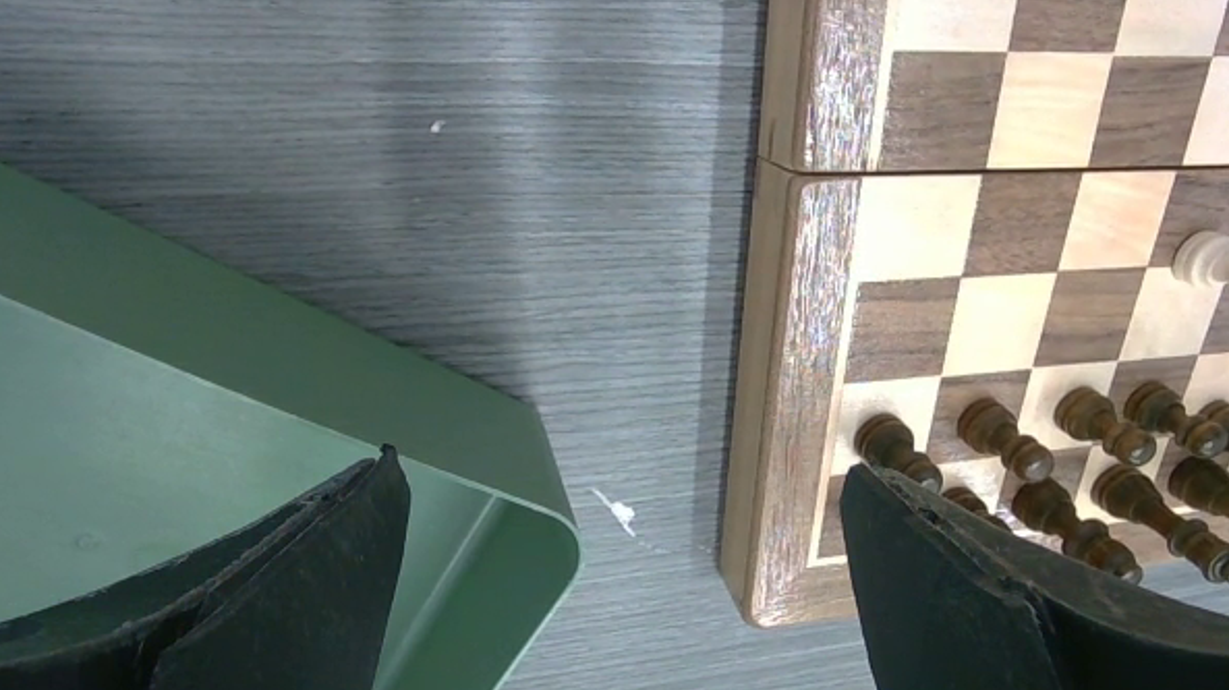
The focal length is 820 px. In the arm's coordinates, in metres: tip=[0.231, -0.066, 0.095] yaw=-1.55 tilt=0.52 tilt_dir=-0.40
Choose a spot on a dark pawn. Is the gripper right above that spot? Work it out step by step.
Dark pawn: at (1122, 487)
Spot straight below the gripper: (559, 326)
Error right in the image: about 0.176 m
Error up in the image: about -0.059 m
Image right, in the arm's axes = (cos(yaw), sin(yaw)) = (cos(-1.55), sin(-1.55)) = (0.021, -1.000)
Image up, in the arm's axes = (-sin(yaw), cos(yaw)) = (1.000, 0.021)
Move = error right * image right + error up * image up = 0.176 * (0.021, -1.000) + (-0.059) * (1.000, 0.021) = (-0.055, -0.177) m
Goal = tip + move = (0.231, -0.066) + (-0.055, -0.177) = (0.176, -0.243) m
Length of the move = sqrt((-0.055)^2 + (-0.177)^2) = 0.185 m
Lined up (within 0.02 m)? 0.185 >= 0.02, so no
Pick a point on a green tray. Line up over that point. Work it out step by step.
Green tray: at (162, 444)
Spot straight below the gripper: (559, 326)
Error right in the image: about -0.106 m
Error up in the image: about -0.026 m
Image right, in the arm's axes = (cos(yaw), sin(yaw)) = (cos(-1.55), sin(-1.55)) = (0.021, -1.000)
Image up, in the arm's axes = (-sin(yaw), cos(yaw)) = (1.000, 0.021)
Move = error right * image right + error up * image up = -0.106 * (0.021, -1.000) + (-0.026) * (1.000, 0.021) = (-0.028, 0.105) m
Goal = tip + move = (0.231, -0.066) + (-0.028, 0.105) = (0.203, 0.039) m
Length of the move = sqrt((-0.028)^2 + 0.105^2) = 0.109 m
Lined up to begin with (within 0.02 m)? 0.109 >= 0.02, so no
